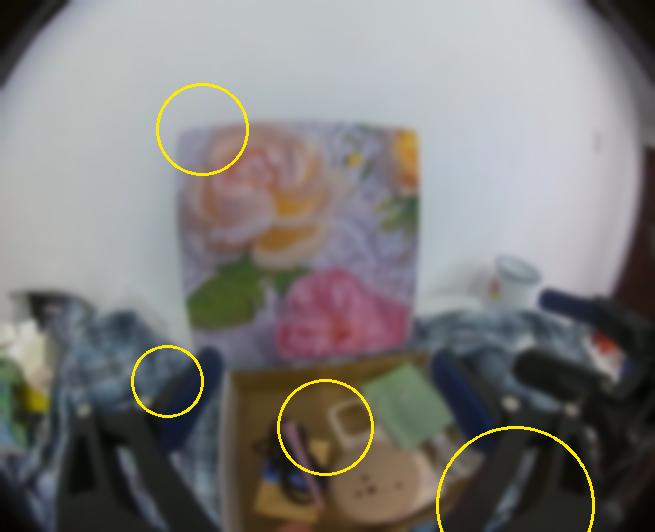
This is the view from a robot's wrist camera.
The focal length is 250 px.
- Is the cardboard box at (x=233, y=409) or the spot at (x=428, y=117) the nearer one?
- The cardboard box at (x=233, y=409)
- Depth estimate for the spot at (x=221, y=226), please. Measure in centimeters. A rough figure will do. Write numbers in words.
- Twenty-six centimetres
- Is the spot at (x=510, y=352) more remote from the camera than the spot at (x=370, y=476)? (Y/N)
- Y
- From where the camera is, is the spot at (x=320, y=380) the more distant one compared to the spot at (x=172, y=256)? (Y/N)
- N
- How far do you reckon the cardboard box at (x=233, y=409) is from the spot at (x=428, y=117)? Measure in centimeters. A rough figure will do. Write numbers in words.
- Forty-eight centimetres
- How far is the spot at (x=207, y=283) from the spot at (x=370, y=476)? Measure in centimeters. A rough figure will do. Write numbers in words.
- Twenty-seven centimetres
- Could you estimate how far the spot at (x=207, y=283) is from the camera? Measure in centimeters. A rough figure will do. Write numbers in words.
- Twenty-seven centimetres
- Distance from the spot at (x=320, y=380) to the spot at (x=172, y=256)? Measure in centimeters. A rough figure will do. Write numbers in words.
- Twenty-seven centimetres
